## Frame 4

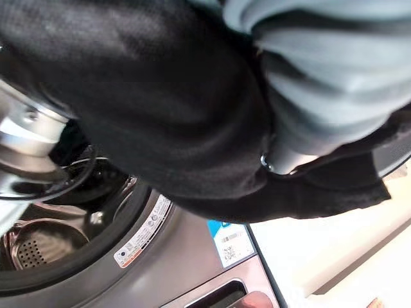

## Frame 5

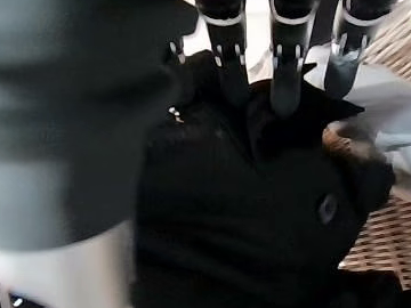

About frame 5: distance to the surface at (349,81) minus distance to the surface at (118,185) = 9.5 cm
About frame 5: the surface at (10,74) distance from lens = 5.2 cm
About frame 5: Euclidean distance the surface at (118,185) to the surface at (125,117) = 1.4 cm
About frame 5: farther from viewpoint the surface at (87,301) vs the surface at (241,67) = the surface at (241,67)
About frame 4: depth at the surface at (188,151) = 7.6 cm
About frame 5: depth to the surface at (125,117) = 6.3 cm
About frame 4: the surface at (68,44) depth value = 7.4 cm
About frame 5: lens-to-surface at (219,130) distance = 16.5 cm
